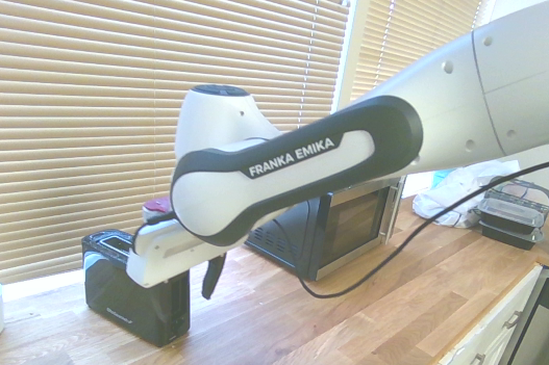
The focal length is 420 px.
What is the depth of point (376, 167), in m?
0.339
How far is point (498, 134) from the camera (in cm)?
34.3
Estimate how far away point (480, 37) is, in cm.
32.6
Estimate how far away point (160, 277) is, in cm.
55.5
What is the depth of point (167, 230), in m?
0.529
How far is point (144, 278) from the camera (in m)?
0.530
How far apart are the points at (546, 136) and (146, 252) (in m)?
0.439
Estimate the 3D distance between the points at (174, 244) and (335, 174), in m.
0.286
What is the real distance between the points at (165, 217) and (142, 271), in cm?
7.4
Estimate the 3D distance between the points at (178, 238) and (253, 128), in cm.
17.8
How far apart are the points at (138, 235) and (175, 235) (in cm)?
4.7
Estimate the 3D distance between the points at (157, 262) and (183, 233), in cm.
4.9
